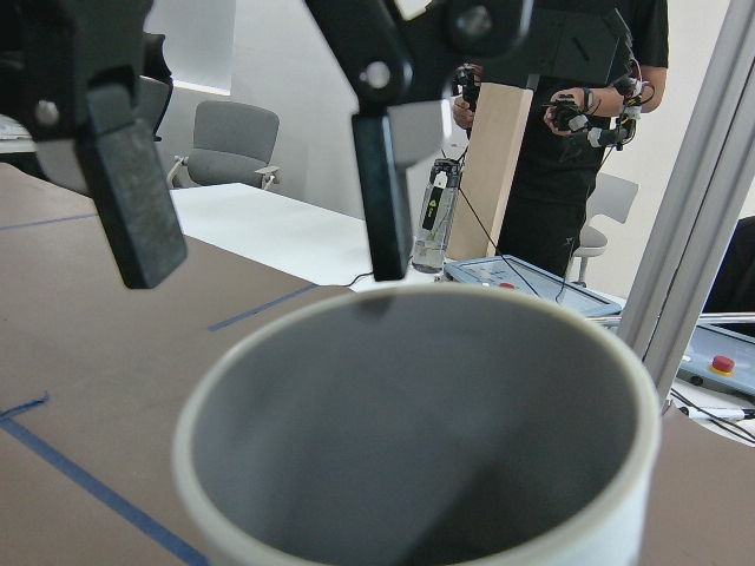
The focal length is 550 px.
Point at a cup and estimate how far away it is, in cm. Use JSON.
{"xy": [418, 425], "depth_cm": 14.7}
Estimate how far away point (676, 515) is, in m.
0.41
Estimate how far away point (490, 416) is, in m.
0.14
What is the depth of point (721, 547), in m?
0.39
